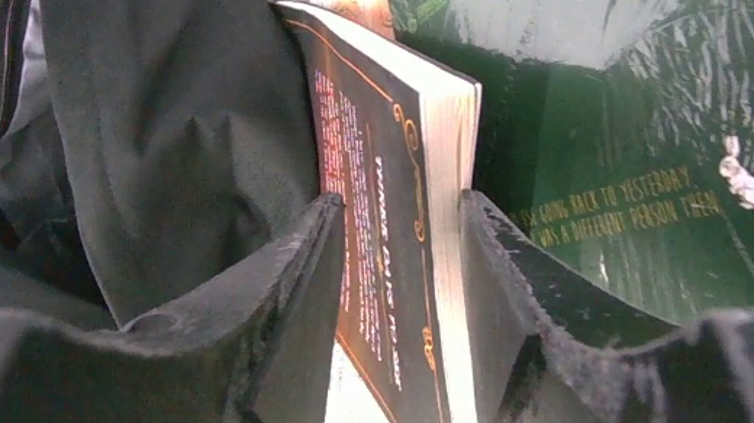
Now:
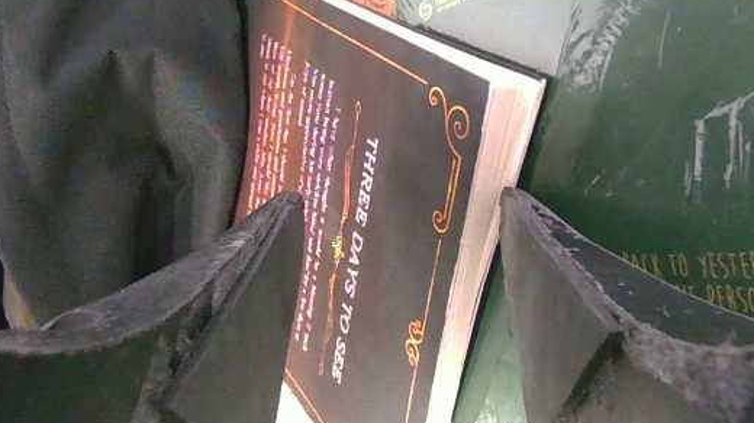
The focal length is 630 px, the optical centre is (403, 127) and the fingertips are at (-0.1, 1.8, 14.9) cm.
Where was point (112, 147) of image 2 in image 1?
[197, 203]
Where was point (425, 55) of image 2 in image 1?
[388, 76]
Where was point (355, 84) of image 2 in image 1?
[363, 108]
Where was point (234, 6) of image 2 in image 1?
[292, 48]
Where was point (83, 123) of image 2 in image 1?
[171, 185]
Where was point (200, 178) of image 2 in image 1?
[276, 222]
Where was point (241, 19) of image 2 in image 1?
[300, 59]
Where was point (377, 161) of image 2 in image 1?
[383, 178]
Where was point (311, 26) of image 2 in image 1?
[336, 59]
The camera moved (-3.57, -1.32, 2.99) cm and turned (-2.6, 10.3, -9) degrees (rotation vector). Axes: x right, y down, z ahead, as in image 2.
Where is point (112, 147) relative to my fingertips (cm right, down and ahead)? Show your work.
Match in image 1: (197, 203)
Lens distortion: small
Corrected for the turn = (197, 203) rotated by (2.6, -10.3, 9) degrees = (56, 134)
Parallax in x = 56 - 112 = -56 px
Pixels from centre = 56 - 403 = -347 px
Depth = (focal length * move right - pixels from centre * move ahead) / parallax = (630 * (-3.57) - (-347) * 2.99) / (-56) = (-2249.1 - (-1037.53)) / (-56) = -1211.57 / (-56) = 21.6 cm
Right of the camera = (x - centre x) * depth / focal length = (112 - 403) * 21.6 / 630 = -10.0 cm
Down from the camera = (y - centre y) * depth / focal length = (147 - 127) * 21.6 / 630 = 0.7 cm
Offset = (right, down, depth) - fingertips = (-10.0, 0.7, 21.6) - (-0.1, 1.8, 14.9) = (-9.9, -1.1, 6.7) cm
Between the fingers? no
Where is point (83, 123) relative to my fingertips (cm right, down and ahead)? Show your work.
Match in image 1: (171, 185)
Lens distortion: small
Corrected for the turn = (171, 185) rotated by (2.6, -10.3, 9) degrees = (28, 111)
Parallax in x = 28 - 83 = -55 px
Pixels from centre = 28 - 403 = -375 px
Depth = (focal length * move right - pixels from centre * move ahead) / parallax = (630 * (-3.57) - (-375) * 2.99) / (-55) = (-2249.1 - (-1121.25)) / (-55) = -1127.85 / (-55) = 20.5 cm
Right of the camera = (x - centre x) * depth / focal length = (83 - 403) * 20.5 / 630 = -10.4 cm
Down from the camera = (y - centre y) * depth / focal length = (123 - 127) * 20.5 / 630 = -0.1 cm
Offset = (right, down, depth) - fingertips = (-10.4, -0.1, 20.5) - (-0.1, 1.8, 14.9) = (-10.3, -1.9, 5.6) cm
Between the fingers? no
